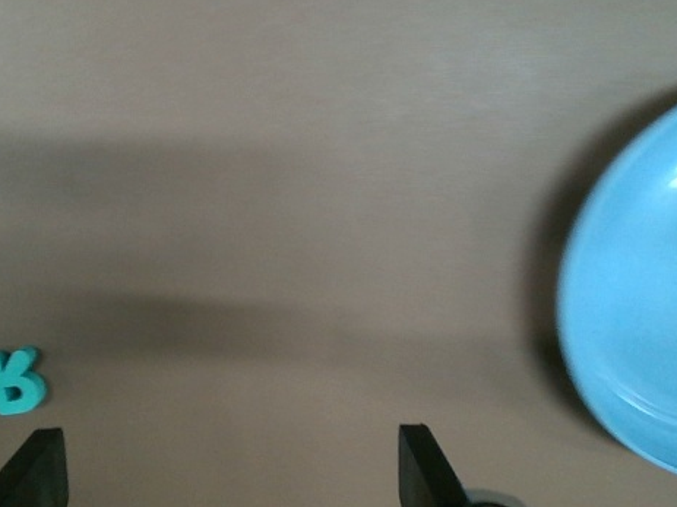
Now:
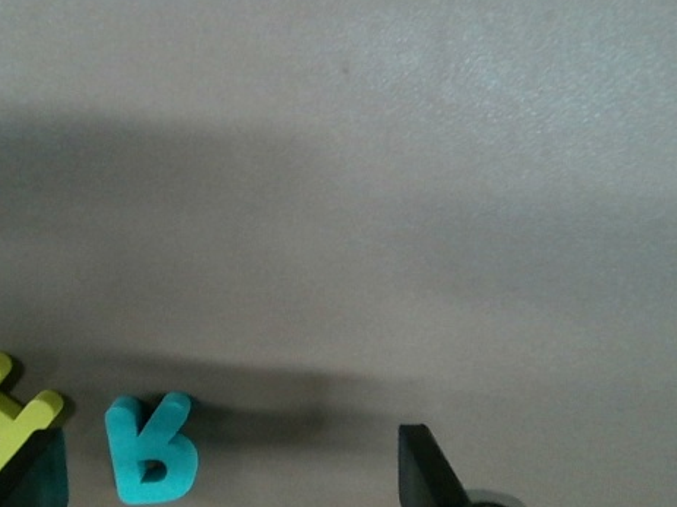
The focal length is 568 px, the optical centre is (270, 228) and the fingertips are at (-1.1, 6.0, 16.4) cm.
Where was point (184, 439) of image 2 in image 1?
[32, 373]
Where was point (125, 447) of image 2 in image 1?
out of view
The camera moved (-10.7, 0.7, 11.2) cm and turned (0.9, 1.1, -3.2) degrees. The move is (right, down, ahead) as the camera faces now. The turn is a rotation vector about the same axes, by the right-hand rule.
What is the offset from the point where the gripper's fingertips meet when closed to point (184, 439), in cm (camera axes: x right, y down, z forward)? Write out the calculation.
In image 1: (32, 373)
Lens distortion: small
Without the rotation = (32, 373) rotated by (-0.9, -1.1, 3.2) degrees = (10, 370)
Parallax in x = 10 - 184 = -174 px
Pixels from centre = 10 - 270 = -260 px
Depth = (focal length * move right - pixels from centre * move ahead) / parallax = (568 * (-10.7) - (-260) * 11.2) / (-174) = (-6077.6 - (-2912)) / (-174) = -3165.6 / (-174) = 18.2 cm
Right of the camera = (x - centre x) * depth / focal length = (184 - 270) * 18.2 / 568 = -2.8 cm
Down from the camera = (y - centre y) * depth / focal length = (439 - 228) * 18.2 / 568 = 6.8 cm
From the fingertips = (right, down, depth) - fingertips = (-2.8, 6.8, 18.2) - (-1.1, 6.0, 16.4) = (-1.7, 0.8, 1.8) cm
Between the fingers? no
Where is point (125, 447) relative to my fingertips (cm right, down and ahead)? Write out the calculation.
In image 1: out of view, so can't triangulate
Depth by eye: about 17.4 cm
Right of the camera = (x - centre x) * depth / focal length = (125 - 270) * 17.4 / 568 = -4.4 cm
Down from the camera = (y - centre y) * depth / focal length = (447 - 228) * 17.4 / 568 = 6.7 cm
From the fingertips = (right, down, depth) - fingertips = (-4.4, 6.7, 17.4) - (-1.1, 6.0, 16.4) = (-3.3, 0.7, 1.0) cm
Between the fingers? maybe
